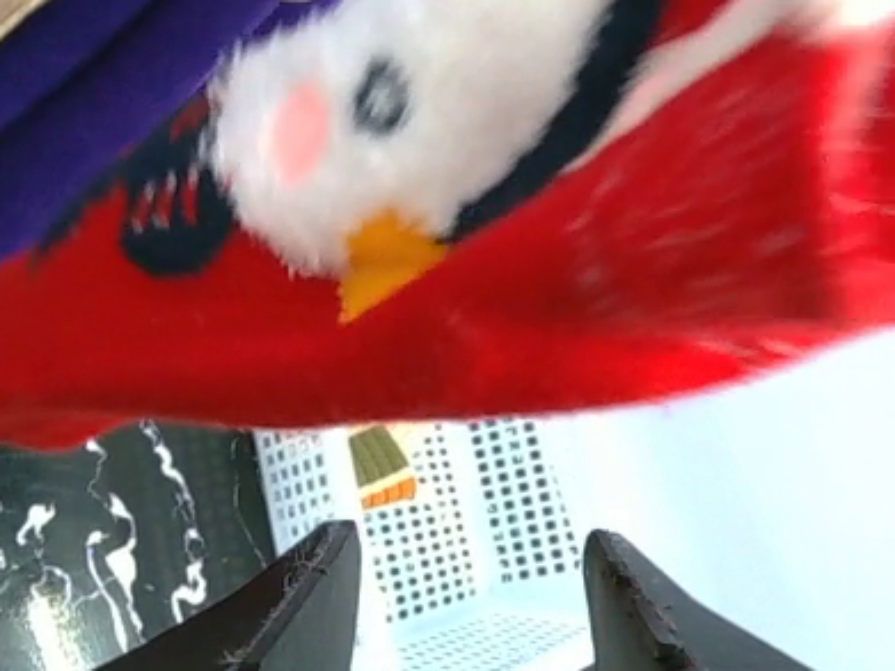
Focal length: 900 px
(1) I'd like the distance from the camera to the purple sock seen at <10, 193>. I need it in cm.
Solution: 30.3
(2) Sideways distance, fingertips to the purple sock seen at <10, 193> in cm?
Solution: 16.1 left
